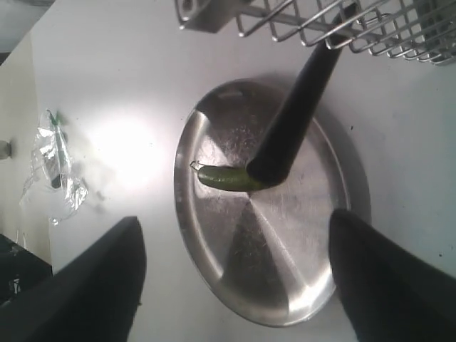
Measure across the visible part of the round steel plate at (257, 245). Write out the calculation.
Actual size ≈ 25.2 cm
Edges: (222, 86), (301, 321)
Size in the image = √((301 - 222)² + (321 - 86)²) = 248 px
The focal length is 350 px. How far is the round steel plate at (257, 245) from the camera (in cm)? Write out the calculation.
Distance from the camera = focal length × actual size / size in the image = 350 × 25.2 / 248 = 35.6 cm
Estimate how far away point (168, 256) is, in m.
0.50
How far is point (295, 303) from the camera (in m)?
0.34
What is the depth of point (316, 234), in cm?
31.8
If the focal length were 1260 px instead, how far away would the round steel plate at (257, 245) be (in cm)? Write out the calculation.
Distance from the camera = focal length × actual size / size in the image = 1260 × 25.2 / 248 = 128.0 cm
